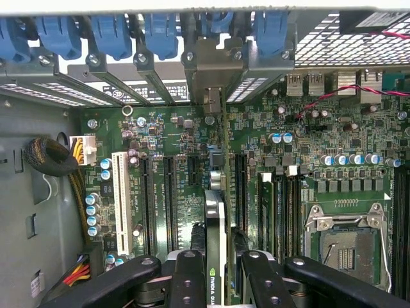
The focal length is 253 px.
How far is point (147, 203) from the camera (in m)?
0.22
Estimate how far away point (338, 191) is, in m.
0.22
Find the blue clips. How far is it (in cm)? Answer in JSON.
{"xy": [160, 33], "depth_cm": 9.2}
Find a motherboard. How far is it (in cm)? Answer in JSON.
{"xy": [307, 147], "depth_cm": 22.1}
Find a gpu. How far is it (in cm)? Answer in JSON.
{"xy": [216, 244], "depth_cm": 14.9}
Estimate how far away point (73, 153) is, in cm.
18.5
